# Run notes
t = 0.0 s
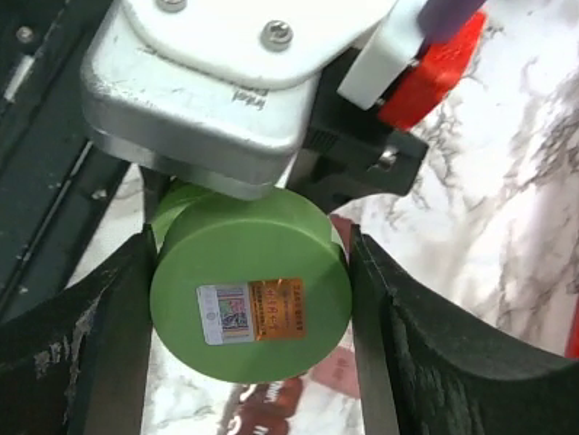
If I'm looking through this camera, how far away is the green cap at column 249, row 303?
It's roughly 0.142 m from the lens.
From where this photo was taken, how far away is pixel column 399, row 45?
Around 0.088 m.
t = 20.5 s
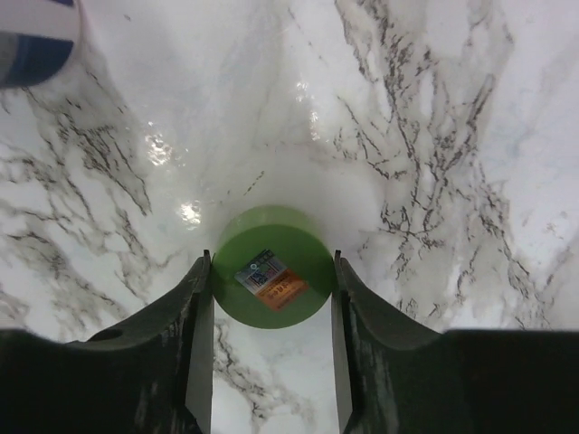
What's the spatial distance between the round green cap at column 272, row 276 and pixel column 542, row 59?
Looks like 0.140 m.
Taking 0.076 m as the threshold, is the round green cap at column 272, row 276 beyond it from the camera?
Yes
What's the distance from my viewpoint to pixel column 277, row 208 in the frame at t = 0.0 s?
About 0.138 m.
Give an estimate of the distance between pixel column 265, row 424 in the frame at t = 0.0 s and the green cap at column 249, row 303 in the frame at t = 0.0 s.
Roughly 0.273 m.
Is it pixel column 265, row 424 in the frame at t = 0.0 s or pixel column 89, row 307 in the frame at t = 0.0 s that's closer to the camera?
I'd say pixel column 89, row 307 in the frame at t = 0.0 s.
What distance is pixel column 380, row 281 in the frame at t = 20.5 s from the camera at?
Around 0.179 m.
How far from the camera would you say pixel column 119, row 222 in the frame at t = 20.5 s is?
It's roughly 0.154 m from the lens.
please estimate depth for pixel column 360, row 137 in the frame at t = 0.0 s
I'd estimate 0.106 m.
